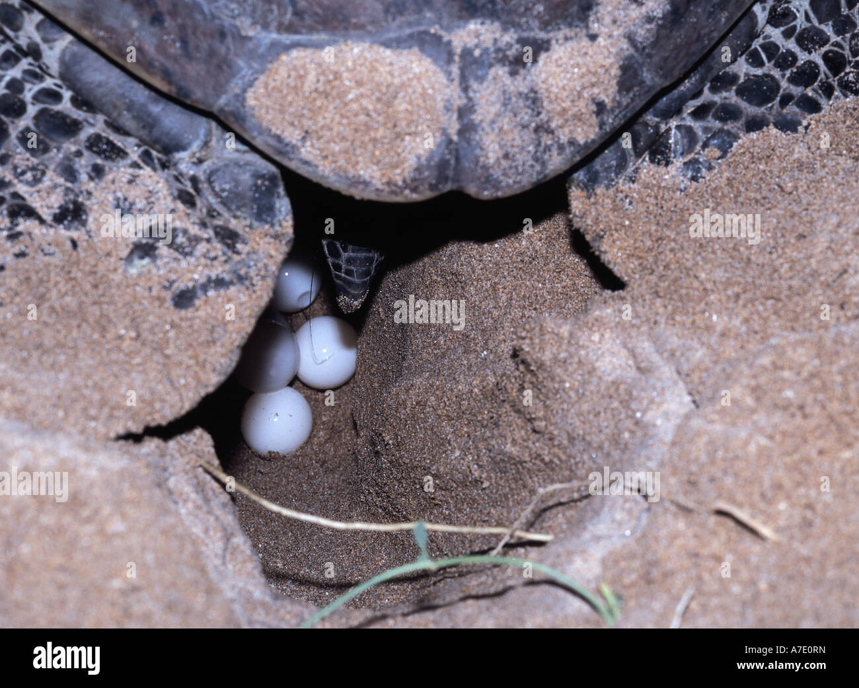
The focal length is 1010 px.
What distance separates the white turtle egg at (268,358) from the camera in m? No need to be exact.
The camera is 0.66 metres from the white turtle egg at (268,358).

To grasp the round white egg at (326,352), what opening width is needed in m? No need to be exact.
About 0.04 metres across.

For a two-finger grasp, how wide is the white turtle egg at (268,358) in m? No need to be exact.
Approximately 0.05 metres.

